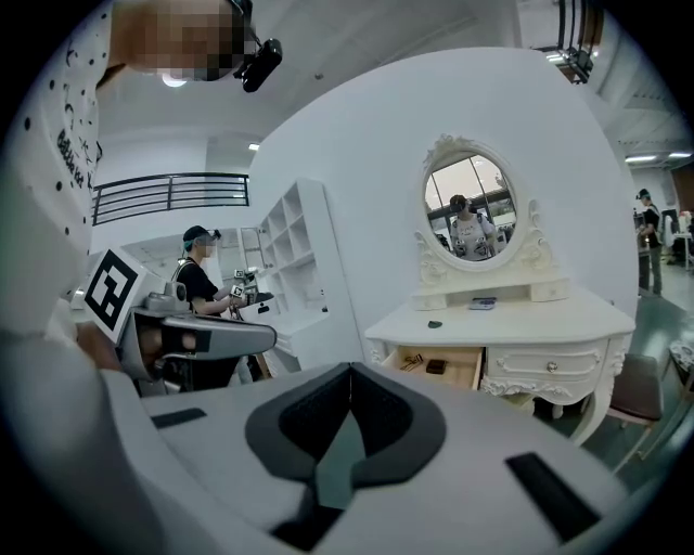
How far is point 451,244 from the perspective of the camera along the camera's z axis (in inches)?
30.50

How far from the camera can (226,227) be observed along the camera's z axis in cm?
258.1

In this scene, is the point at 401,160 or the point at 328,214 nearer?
the point at 401,160

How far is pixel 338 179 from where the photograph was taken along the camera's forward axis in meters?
1.21

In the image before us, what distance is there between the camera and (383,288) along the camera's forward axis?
113.9 centimetres

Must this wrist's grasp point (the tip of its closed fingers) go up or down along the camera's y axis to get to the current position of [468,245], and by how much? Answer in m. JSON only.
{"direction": "up", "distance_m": 0.226}

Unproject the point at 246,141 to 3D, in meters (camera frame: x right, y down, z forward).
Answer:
(-2.017, -2.716, 2.335)

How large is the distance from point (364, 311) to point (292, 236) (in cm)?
90.9

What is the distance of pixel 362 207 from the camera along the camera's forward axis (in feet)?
3.66

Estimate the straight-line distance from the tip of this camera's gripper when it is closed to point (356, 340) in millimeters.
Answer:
1370

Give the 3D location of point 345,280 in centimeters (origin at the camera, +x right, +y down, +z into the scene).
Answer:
(-3.3, 0.8, 137.2)

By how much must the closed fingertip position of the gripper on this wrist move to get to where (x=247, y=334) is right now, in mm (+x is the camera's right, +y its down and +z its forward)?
(-86, -2, 26)

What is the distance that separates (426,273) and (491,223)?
42.6 cm

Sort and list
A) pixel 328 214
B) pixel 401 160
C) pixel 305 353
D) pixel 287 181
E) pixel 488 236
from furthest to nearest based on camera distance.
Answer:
pixel 287 181, pixel 328 214, pixel 305 353, pixel 401 160, pixel 488 236

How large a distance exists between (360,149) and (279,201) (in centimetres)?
88.9

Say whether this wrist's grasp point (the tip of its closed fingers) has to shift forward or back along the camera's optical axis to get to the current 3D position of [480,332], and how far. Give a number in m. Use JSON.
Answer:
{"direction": "forward", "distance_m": 0.324}

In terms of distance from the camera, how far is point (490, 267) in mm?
628

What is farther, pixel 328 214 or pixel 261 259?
pixel 261 259

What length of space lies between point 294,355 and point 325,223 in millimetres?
1021

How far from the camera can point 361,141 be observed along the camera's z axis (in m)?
0.99

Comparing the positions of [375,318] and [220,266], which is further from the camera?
[220,266]

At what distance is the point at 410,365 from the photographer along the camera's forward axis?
1.935 ft

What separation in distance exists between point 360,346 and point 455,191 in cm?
135.6

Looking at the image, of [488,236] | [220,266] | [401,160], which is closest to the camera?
[488,236]

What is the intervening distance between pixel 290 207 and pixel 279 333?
1099 mm

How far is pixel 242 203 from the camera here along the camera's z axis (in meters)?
2.82

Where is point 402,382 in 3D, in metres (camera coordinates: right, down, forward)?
(0.028, 0.054, 0.076)
